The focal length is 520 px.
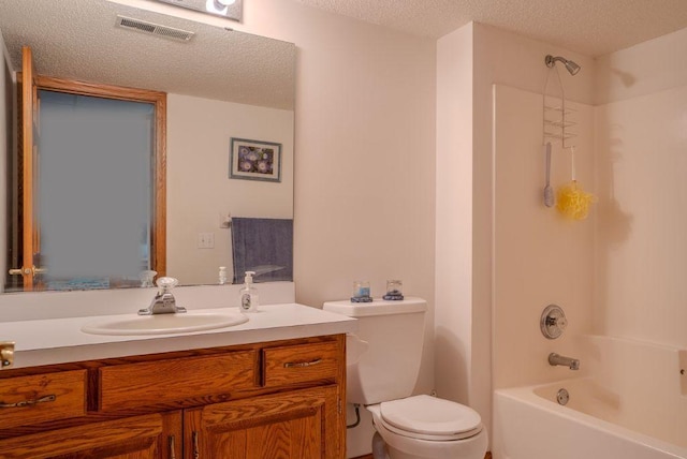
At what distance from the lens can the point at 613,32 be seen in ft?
8.74

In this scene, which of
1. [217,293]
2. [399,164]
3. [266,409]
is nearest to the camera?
[266,409]

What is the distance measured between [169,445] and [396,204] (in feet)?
5.12

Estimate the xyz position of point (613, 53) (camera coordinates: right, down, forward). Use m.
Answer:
(1.54, -1.00, 2.96)

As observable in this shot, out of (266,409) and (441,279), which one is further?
(441,279)

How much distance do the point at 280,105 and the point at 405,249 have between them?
3.11ft

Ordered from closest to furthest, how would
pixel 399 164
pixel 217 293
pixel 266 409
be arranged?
pixel 266 409, pixel 217 293, pixel 399 164

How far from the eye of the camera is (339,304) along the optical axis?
2248mm

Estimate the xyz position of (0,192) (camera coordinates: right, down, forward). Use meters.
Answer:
(-1.15, -0.12, 1.74)

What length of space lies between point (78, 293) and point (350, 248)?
117 cm

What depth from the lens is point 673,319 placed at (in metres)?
2.64

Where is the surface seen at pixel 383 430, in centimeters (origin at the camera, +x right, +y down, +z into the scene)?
(16, 79, 204)

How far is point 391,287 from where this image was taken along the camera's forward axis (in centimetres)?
243

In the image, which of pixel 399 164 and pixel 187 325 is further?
pixel 399 164

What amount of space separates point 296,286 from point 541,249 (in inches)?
52.6

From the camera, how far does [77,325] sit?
5.57ft

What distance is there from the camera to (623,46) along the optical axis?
2861mm

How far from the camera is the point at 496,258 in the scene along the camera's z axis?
258 cm

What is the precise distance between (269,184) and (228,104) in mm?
376

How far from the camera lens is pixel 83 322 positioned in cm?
176

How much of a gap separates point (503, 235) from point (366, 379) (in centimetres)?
102

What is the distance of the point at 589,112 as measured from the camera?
119 inches
